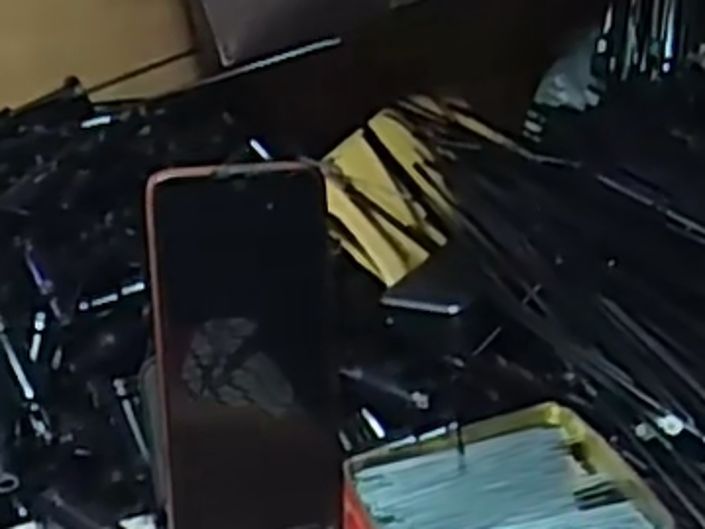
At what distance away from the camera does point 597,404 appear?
0.56m

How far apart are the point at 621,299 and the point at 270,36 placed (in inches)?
9.36

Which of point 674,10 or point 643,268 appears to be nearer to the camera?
point 643,268

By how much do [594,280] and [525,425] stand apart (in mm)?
91

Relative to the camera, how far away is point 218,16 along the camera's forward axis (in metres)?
0.63

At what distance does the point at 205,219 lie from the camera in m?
0.50

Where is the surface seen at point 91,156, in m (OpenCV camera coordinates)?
(-0.146, -0.060, 0.651)

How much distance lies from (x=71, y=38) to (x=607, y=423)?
39.5cm

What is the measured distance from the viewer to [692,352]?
0.56 meters

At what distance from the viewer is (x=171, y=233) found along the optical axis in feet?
1.62

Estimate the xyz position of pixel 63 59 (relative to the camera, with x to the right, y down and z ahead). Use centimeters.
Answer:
(-17.6, -12.4, 71.1)

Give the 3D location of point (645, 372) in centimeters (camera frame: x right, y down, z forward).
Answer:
(14.1, 5.2, 55.8)

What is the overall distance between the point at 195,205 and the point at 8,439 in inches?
6.14

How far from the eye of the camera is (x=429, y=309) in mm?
612

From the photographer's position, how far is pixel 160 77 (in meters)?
0.73

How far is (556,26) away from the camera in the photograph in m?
0.80

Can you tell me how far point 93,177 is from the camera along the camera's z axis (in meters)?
0.64

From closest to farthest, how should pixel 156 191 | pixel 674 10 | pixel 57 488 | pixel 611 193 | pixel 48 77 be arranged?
pixel 156 191, pixel 57 488, pixel 611 193, pixel 48 77, pixel 674 10

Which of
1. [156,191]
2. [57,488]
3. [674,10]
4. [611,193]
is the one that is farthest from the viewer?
[674,10]

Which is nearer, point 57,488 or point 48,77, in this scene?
point 57,488

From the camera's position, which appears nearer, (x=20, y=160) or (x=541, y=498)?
(x=541, y=498)

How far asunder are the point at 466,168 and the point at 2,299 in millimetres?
273

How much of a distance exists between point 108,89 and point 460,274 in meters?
0.26
